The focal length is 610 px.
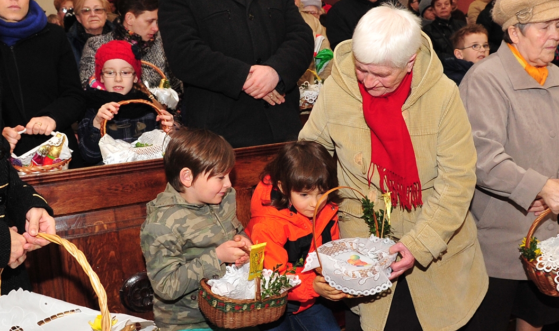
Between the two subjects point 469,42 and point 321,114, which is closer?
point 321,114

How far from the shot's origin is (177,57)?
113 inches

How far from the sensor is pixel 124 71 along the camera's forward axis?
10.4 feet

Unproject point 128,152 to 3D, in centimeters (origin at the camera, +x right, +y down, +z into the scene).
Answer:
(-65, -6, 269)

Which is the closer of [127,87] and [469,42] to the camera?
[127,87]

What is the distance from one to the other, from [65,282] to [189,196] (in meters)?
0.79

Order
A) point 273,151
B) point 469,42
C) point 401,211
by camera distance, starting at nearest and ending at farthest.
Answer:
point 401,211, point 273,151, point 469,42

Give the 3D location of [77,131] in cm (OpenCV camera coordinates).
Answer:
(-102, -17, 316)

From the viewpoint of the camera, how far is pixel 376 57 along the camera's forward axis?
6.67ft

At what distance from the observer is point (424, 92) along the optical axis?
2.18 metres

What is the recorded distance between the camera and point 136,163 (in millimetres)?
2625

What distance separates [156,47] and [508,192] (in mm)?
2463

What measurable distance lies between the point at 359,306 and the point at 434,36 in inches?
158

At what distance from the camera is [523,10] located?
2580 millimetres

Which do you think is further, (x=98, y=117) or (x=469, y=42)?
(x=469, y=42)

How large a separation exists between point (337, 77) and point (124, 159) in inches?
39.4

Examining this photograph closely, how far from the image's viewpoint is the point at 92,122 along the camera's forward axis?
3.03 metres

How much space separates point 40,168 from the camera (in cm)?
252

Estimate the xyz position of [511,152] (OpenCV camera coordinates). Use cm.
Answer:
(99, -6, 258)

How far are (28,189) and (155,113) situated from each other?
1.21 meters

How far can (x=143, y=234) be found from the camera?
2196mm

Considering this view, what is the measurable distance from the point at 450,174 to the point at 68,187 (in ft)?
4.93

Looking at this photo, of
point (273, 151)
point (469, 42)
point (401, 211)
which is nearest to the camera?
point (401, 211)
